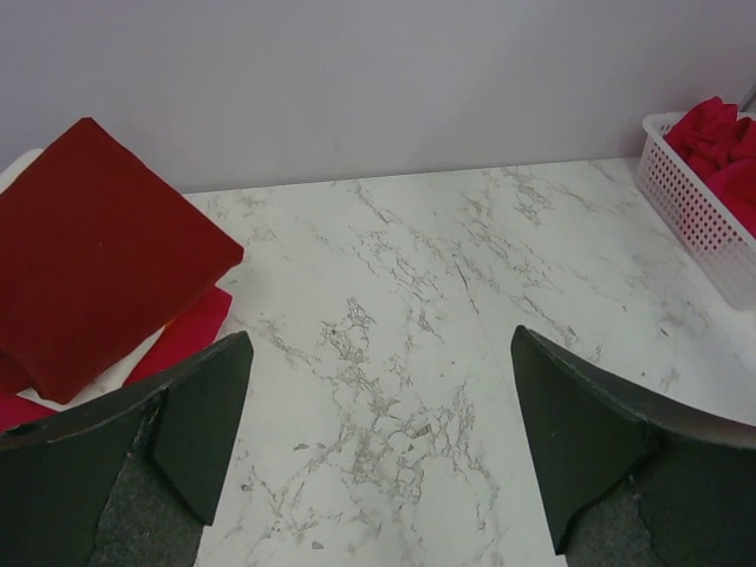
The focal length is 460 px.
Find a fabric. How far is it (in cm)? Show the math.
Location: (109, 254)
Edges: (12, 184), (152, 333)
Size in the image = sqrt((152 - 12)^2 + (333 - 184)^2) = 204 px
True size: about 18.7 cm
Distance from the camera = focal length * true size / size in the image = 460 * 18.7 / 204 = 42.2 cm
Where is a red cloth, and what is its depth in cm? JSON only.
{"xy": [193, 331], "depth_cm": 49.3}
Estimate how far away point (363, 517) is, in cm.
43.3
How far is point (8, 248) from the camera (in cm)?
38.5
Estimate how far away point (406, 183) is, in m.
0.723
